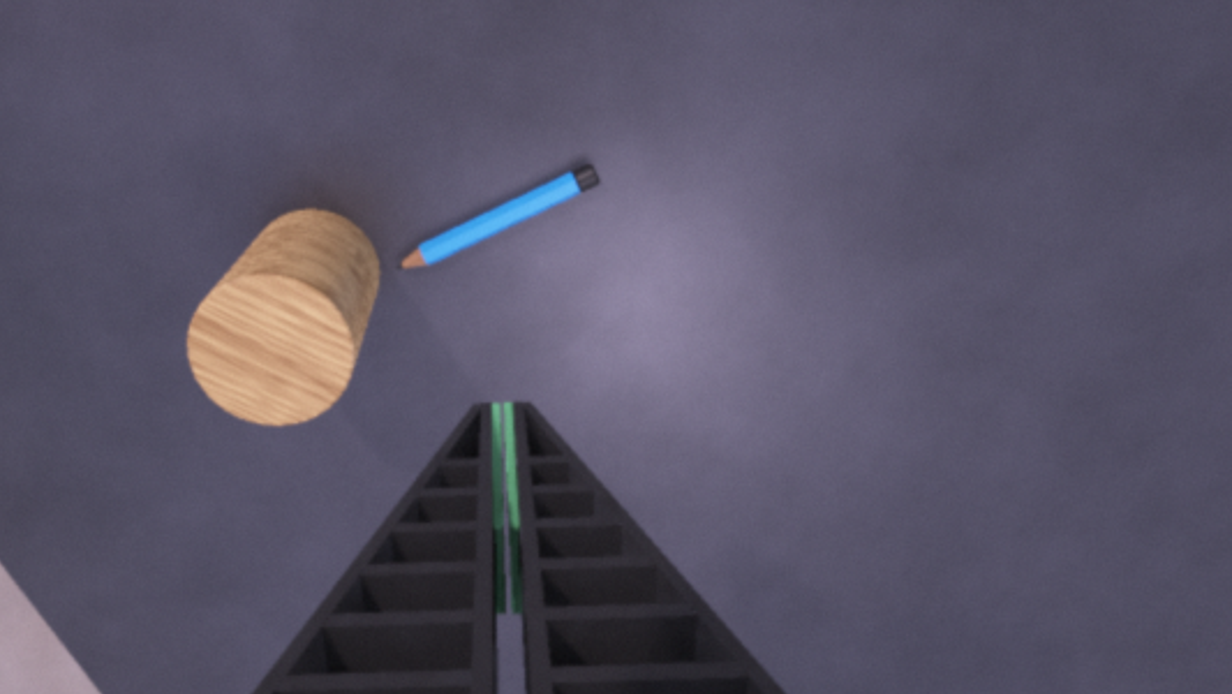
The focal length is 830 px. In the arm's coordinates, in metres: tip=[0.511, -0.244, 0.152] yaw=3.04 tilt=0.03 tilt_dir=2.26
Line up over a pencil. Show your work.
Pencil: pixel (505, 216)
Where the gripper would land: (486, 204)
Error right in the picture: about 0.007 m
Error up in the picture: about -0.003 m
Picture right, in the arm's axes = (cos(yaw), sin(yaw)) = (cos(3.04), sin(3.04)) = (-0.995, 0.101)
Picture up, in the arm's axes = (-sin(yaw), cos(yaw)) = (-0.101, -0.995)
Move = error right * picture right + error up * picture up = 0.007 * (-0.995, 0.101) + (-0.003) * (-0.101, -0.995) = (-0.007, 0.004) m
Target = tip + move = (0.511, -0.244) + (-0.007, 0.004) = (0.504, -0.240) m
Distance to move = sqrt((-0.007)^2 + 0.004^2) = 0.008 m
Lined up to begin with (within 0.02 m)? 0.008 < 0.02, so yes
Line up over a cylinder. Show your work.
Cylinder: pixel (287, 320)
Where the gripper would land: (486, 204)
Error right in the picture: about -0.065 m
Error up in the picture: about -0.015 m
Picture right, in the arm's axes = (cos(yaw), sin(yaw)) = (cos(3.04), sin(3.04)) = (-0.995, 0.101)
Picture up, in the arm's axes = (-sin(yaw), cos(yaw)) = (-0.101, -0.995)
Move = error right * picture right + error up * picture up = -0.065 * (-0.995, 0.101) + (-0.015) * (-0.101, -0.995) = (0.066, 0.008) m
Target = tip + move = (0.511, -0.244) + (0.066, 0.008) = (0.577, -0.236) m
Distance to move = sqrt(0.066^2 + 0.008^2) = 0.066 m
Lined up to begin with (within 0.02 m)? 0.066 >= 0.02, so no
